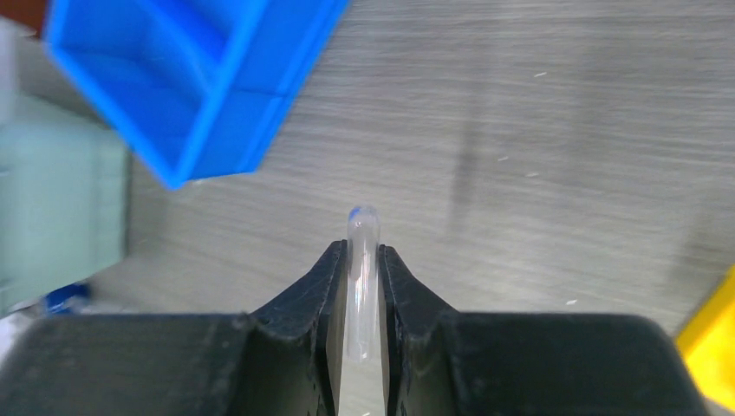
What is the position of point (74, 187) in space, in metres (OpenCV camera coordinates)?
(-0.305, -0.022, 0.384)

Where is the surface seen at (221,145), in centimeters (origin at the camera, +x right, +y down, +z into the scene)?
(-11.6, -5.0, 29.2)

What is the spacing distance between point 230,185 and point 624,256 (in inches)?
13.23

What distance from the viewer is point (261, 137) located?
32.3 cm

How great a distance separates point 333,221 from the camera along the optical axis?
1.075 ft

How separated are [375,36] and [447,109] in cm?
8.0

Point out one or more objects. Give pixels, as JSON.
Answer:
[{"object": "thin clear glass tube", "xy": [362, 227]}]

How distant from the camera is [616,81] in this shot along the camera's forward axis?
222 mm

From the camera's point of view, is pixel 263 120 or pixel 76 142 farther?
pixel 76 142

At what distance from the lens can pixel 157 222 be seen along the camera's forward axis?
1.426 ft

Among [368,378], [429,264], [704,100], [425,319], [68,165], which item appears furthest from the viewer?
[68,165]

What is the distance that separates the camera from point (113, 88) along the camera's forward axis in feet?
1.060

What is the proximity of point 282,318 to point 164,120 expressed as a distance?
0.320m

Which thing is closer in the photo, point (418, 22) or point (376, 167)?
point (418, 22)

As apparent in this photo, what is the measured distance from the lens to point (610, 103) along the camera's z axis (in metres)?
0.226

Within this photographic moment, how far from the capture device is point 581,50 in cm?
22.8

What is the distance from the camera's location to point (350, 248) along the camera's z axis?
5.41 inches

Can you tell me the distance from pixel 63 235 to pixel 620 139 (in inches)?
19.92
